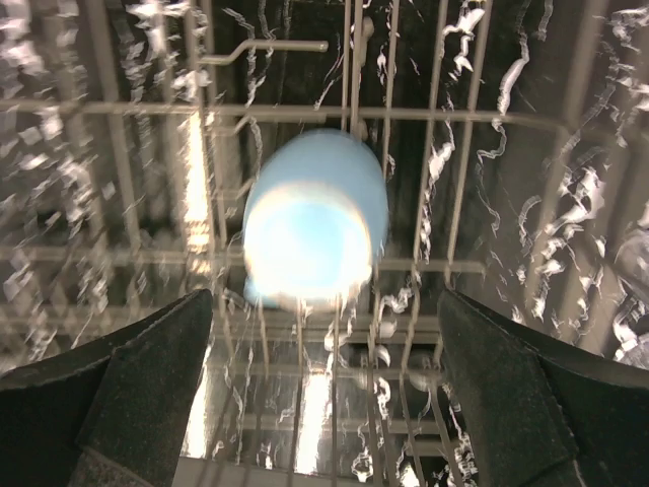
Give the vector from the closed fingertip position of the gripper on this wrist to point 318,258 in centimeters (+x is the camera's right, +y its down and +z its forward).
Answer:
(-0.3, -1.5, 3.0)

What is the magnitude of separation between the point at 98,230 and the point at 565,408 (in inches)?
14.24

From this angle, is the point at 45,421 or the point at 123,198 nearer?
the point at 45,421

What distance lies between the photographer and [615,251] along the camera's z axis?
1.073 feet

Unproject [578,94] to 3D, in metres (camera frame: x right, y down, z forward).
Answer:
(0.180, -0.110, 0.283)

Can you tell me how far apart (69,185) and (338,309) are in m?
0.25

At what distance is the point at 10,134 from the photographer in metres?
0.31

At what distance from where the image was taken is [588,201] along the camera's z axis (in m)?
0.31

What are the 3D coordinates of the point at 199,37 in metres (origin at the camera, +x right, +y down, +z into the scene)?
(-0.091, -0.149, 0.278)

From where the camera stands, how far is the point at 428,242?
33.1 centimetres

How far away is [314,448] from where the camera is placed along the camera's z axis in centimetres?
42.6

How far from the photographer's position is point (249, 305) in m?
0.36

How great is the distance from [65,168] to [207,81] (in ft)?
0.46

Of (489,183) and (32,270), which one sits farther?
(32,270)

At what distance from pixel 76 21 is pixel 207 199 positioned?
15.1 cm

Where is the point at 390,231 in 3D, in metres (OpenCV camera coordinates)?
(0.052, -0.013, 0.329)

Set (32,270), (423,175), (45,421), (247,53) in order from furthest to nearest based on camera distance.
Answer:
(32,270) > (423,175) > (247,53) > (45,421)

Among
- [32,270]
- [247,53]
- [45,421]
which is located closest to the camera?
[45,421]

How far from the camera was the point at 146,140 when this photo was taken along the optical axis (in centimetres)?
30.7

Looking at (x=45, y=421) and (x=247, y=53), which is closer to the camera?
(x=45, y=421)

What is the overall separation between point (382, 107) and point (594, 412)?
0.863 ft

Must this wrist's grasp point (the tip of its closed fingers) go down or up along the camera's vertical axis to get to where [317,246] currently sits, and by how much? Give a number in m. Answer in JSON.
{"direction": "up", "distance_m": 0.020}

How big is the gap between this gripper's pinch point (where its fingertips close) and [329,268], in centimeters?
3.3

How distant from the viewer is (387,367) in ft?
1.25

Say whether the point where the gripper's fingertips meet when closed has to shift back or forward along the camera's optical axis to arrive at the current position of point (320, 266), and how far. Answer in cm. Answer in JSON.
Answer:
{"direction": "forward", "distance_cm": 3.1}

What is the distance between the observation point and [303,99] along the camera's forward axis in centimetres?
29.2
